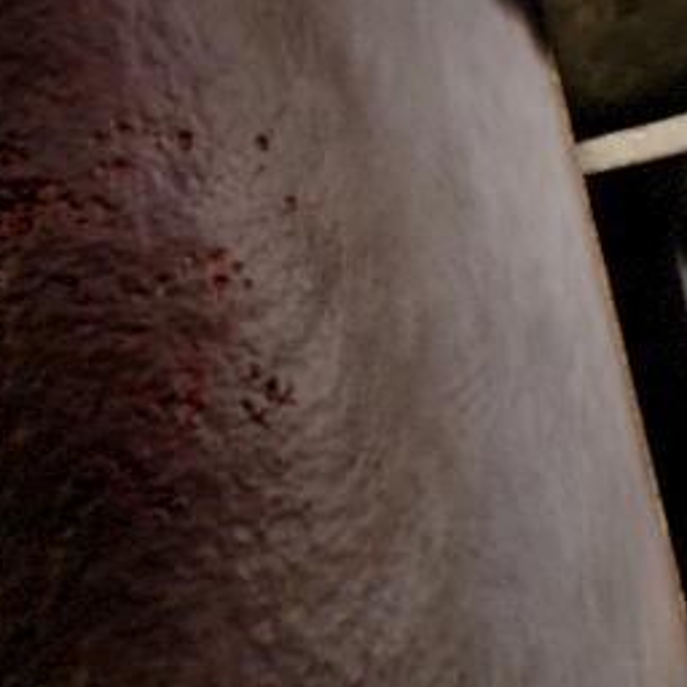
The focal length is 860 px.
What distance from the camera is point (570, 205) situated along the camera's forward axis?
62.3 inches

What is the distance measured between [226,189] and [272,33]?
0.53 feet

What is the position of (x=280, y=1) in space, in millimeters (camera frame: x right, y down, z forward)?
(-60, -316, 754)

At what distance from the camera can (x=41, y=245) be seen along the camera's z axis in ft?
2.03

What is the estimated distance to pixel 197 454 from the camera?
665 millimetres

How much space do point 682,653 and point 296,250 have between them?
130 centimetres

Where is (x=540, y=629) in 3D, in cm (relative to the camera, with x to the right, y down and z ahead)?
(21, 32, 106)

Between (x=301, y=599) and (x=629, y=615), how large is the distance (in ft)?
2.84

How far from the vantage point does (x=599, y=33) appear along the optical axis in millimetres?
1883

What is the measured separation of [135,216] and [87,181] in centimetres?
5

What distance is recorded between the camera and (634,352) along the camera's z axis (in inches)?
103

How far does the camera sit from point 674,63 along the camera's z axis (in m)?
1.83

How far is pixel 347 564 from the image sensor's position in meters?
0.74

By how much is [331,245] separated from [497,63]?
71 centimetres

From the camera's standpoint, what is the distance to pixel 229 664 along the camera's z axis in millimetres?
675

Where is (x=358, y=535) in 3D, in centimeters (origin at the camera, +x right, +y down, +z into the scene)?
(1, 16, 75)

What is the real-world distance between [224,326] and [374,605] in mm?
270

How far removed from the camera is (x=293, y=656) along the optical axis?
702mm
